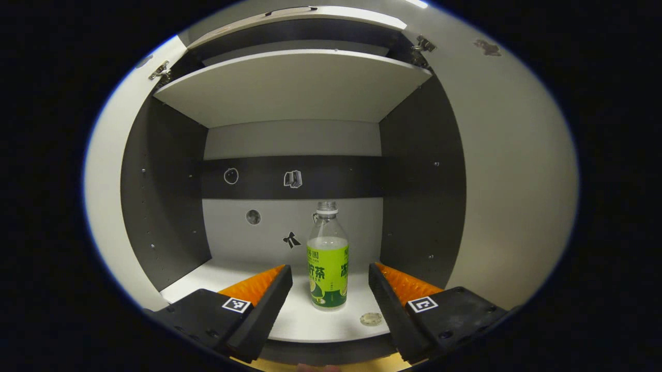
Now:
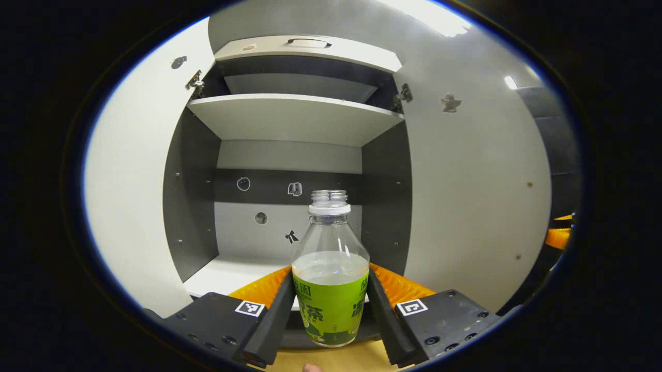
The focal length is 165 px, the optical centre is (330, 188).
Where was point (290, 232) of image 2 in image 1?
[290, 234]
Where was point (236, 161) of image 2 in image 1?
[224, 150]
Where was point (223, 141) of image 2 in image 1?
[209, 129]
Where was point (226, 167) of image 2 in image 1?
[213, 158]
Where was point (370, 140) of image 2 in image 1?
[389, 111]
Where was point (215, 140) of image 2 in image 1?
[201, 130]
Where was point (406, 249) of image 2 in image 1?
[443, 269]
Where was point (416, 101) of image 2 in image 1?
[440, 49]
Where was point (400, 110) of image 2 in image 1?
[424, 65]
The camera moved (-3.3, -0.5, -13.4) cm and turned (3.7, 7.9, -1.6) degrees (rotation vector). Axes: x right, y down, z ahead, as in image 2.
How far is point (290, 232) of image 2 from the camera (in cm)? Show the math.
Match in image 1: (290, 234)
Lens distortion: too large to triangulate
Estimated depth ≈ 51.0 cm
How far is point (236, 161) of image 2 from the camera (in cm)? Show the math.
Match in image 1: (224, 150)
Lens distortion: too large to triangulate
Estimated depth ≈ 47.7 cm
